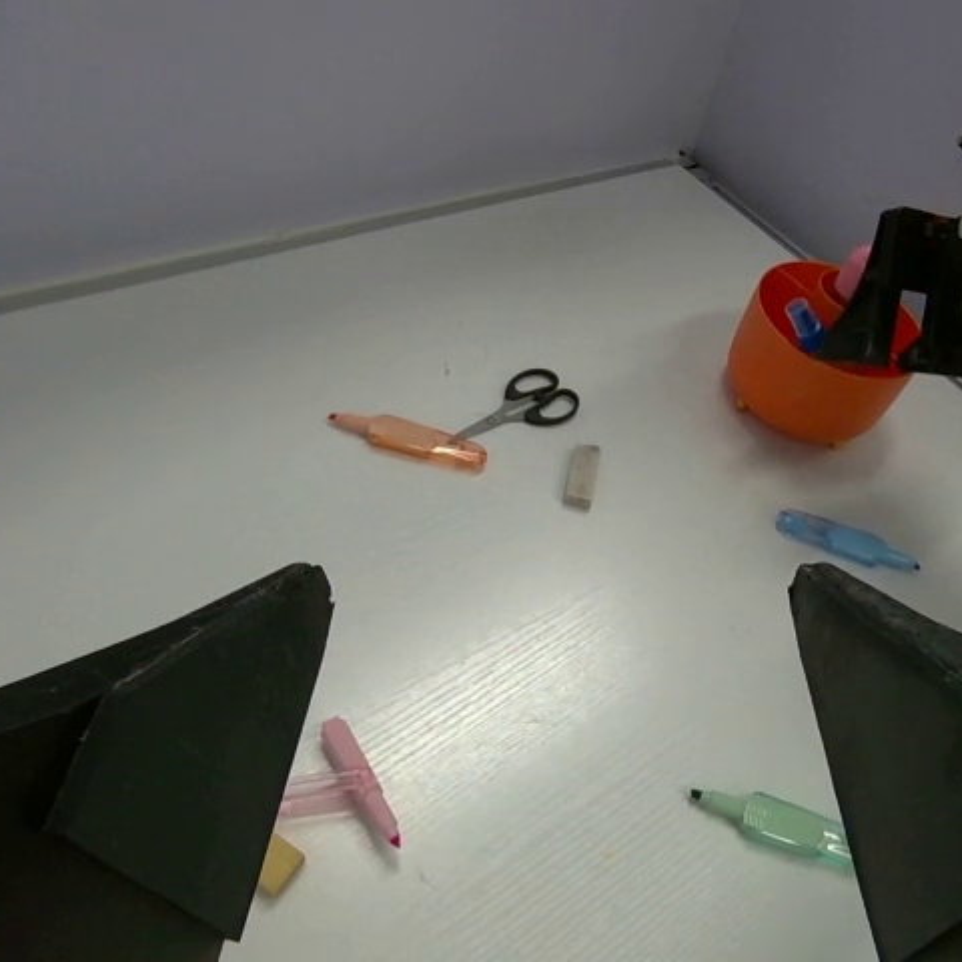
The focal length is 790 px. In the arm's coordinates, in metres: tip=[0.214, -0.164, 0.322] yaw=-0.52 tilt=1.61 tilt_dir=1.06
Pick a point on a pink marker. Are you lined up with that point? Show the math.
Pink marker: at (349, 786)
Spot straight below the gripper: (442, 937)
Offset right in the image ≈ -0.056 m
Offset up in the image ≈ 0.066 m
Image right, in the arm's axes = (cos(yaw), sin(yaw)) = (cos(-0.52), sin(-0.52)) = (0.868, -0.497)
Image up, in the arm's axes = (-sin(yaw), cos(yaw)) = (0.497, 0.868)
Move = offset right × image right + offset up × image up = -0.056 × (0.868, -0.497) + 0.066 × (0.497, 0.868) = (-0.016, 0.085) m
New position = tip + move = (0.214, -0.164) + (-0.016, 0.085) = (0.198, -0.079) m
Length of the move = √((-0.016)² + 0.085²) = 0.086 m
Lined up (within 0.02 m)? 0.086 ≥ 0.02, so no
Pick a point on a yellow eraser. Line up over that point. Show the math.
Yellow eraser: at (283, 860)
Spot straight below the gripper: (442, 937)
Offset right in the image ≈ -0.080 m
Offset up in the image ≈ 0.028 m
Image right, in the arm's axes = (cos(yaw), sin(yaw)) = (cos(-0.52), sin(-0.52)) = (0.868, -0.497)
Image up, in the arm's axes = (-sin(yaw), cos(yaw)) = (0.497, 0.868)
Move = offset right × image right + offset up × image up = -0.080 × (0.868, -0.497) + 0.028 × (0.497, 0.868) = (-0.056, 0.064) m
New position = tip + move = (0.214, -0.164) + (-0.056, 0.064) = (0.158, -0.100) m
Length of the move = √((-0.056)² + 0.064²) = 0.085 m
Lined up before moving (within 0.02 m)? 0.085 ≥ 0.02, so no
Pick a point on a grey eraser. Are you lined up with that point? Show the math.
Grey eraser: at (580, 482)
Spot straight below the gripper: (442, 937)
Offset right in the image ≈ 0.065 m
Offset up in the image ≈ 0.300 m
Image right, in the arm's axes = (cos(yaw), sin(yaw)) = (cos(-0.52), sin(-0.52)) = (0.868, -0.497)
Image up, in the arm's axes = (-sin(yaw), cos(yaw)) = (0.497, 0.868)
Move = offset right × image right + offset up × image up = 0.065 × (0.868, -0.497) + 0.300 × (0.497, 0.868) = (0.206, 0.228) m
New position = tip + move = (0.214, -0.164) + (0.206, 0.228) = (0.420, 0.064) m
Length of the move = √(0.206² + 0.228²) = 0.307 m
Lined up (within 0.02 m)? 0.307 ≥ 0.02, so no
